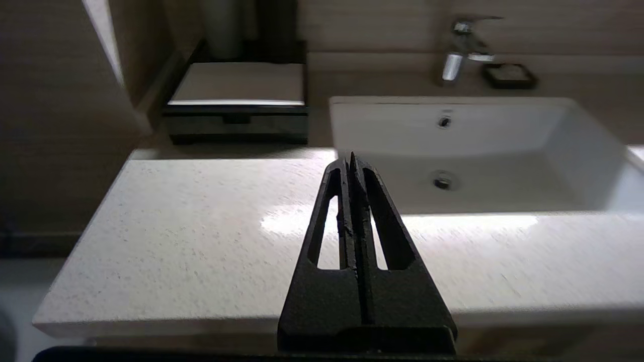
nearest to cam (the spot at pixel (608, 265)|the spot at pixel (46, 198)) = The spot at pixel (608, 265).
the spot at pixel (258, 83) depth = 20.9 in.
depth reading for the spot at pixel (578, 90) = 27.0 in.
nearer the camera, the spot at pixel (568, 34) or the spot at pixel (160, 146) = The spot at pixel (160, 146).
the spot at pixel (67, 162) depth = 22.3 in.
